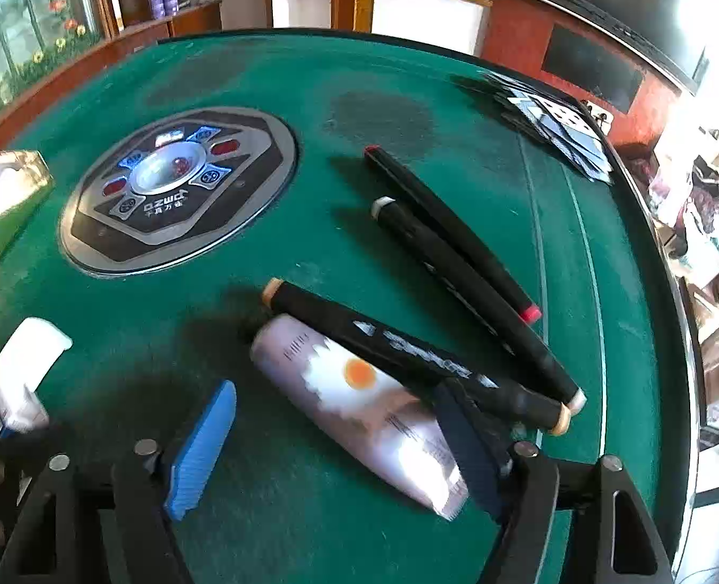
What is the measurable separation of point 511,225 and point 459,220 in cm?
5.2

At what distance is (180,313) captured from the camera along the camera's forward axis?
141 mm

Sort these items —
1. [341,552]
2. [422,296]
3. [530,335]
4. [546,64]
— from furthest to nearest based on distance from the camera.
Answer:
[546,64] > [422,296] > [530,335] > [341,552]

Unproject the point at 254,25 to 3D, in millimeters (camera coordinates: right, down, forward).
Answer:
(-480, -1312, 1149)

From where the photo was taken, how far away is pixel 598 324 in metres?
0.160

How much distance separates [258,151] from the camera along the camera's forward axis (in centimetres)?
21.2

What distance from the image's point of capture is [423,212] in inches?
6.88

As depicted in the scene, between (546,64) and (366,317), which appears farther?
(546,64)

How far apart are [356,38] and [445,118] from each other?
0.282 meters

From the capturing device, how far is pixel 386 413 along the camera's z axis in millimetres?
108

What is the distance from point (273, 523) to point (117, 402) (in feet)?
0.290

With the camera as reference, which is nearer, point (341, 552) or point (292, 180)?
point (341, 552)

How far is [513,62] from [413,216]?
1.479 m

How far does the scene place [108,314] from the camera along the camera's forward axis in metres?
0.136

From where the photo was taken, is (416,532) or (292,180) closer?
(416,532)

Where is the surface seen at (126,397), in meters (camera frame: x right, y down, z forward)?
(-0.105, 0.048, 0.116)

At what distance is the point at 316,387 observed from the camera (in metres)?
0.111

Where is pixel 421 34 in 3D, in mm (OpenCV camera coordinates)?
(296, -1108, 1078)

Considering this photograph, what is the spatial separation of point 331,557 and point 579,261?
218 mm

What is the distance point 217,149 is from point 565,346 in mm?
262

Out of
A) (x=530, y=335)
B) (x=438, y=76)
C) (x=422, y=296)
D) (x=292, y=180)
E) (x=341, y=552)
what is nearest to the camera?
(x=341, y=552)

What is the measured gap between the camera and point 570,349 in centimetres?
15.0

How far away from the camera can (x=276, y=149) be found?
0.701 feet
